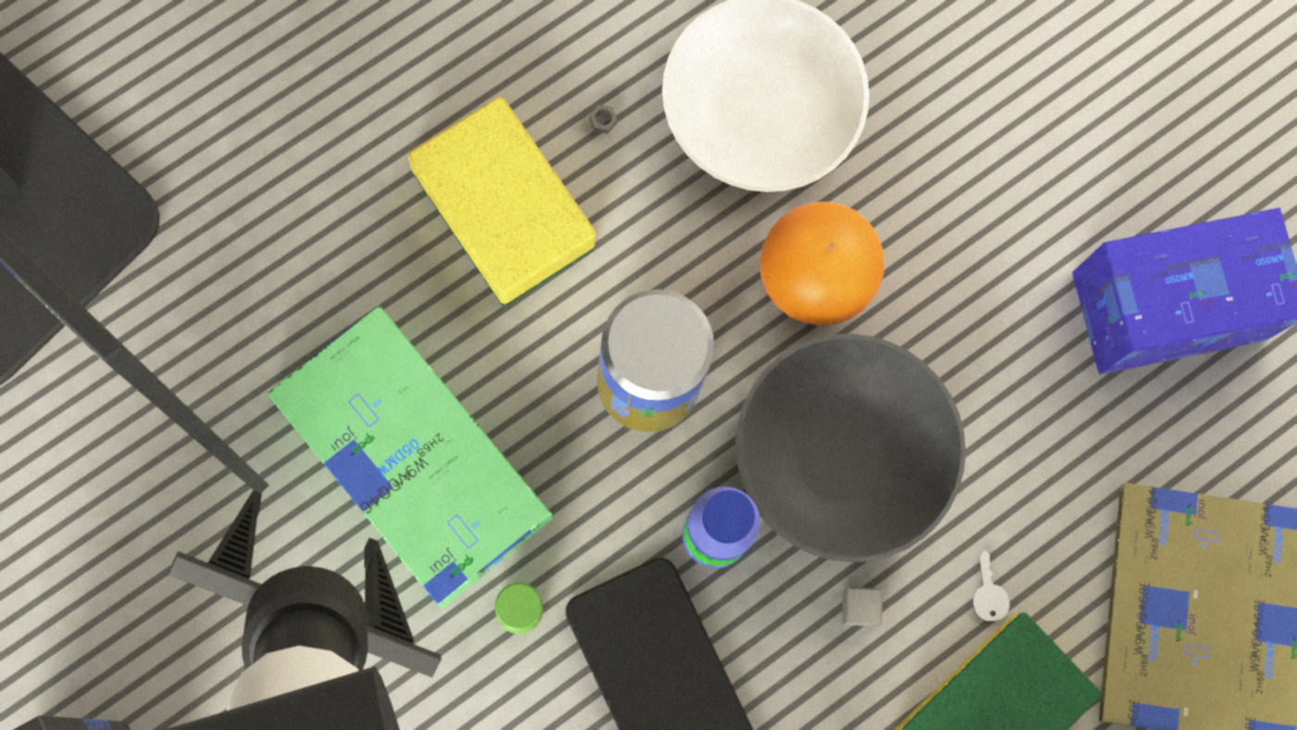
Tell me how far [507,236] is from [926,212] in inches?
11.01

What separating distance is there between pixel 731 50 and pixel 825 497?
1.002ft

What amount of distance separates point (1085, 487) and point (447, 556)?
41.1cm

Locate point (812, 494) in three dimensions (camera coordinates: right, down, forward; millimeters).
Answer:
(104, 82, 1206)

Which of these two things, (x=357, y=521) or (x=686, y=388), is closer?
(x=686, y=388)

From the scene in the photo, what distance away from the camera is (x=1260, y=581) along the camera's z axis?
1.203m

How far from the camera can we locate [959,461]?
116.8cm

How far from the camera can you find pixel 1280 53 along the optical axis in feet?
4.222

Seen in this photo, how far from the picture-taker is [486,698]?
117.5 cm

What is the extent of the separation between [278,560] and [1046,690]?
48.4cm

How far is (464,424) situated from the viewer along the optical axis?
3.851 feet

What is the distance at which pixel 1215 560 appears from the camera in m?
1.205

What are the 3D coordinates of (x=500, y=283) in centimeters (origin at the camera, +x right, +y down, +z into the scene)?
(-9.3, -5.2, 119.2)

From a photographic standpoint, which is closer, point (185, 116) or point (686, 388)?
point (686, 388)

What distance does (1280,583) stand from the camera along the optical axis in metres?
1.204

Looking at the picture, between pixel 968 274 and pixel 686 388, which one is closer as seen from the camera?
pixel 686 388

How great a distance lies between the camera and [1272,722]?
1.186 metres

